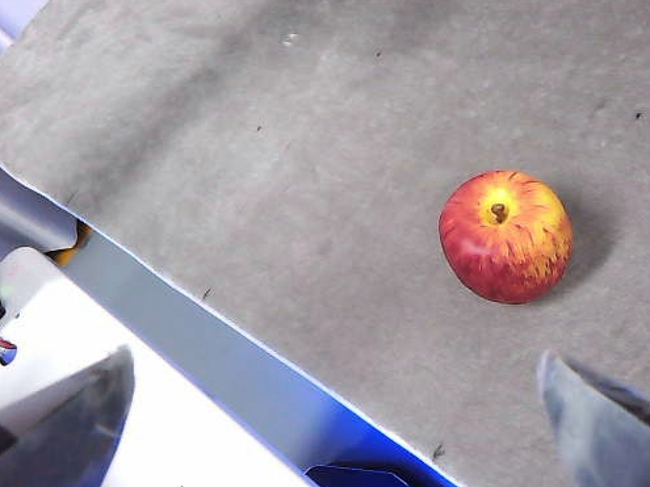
is the apple at (x=504, y=225) thinner than 0.1 m across
yes
What is the distance between the camera and the apple at (x=504, y=225)? Tell me briefly.
Looks like 0.315 m.
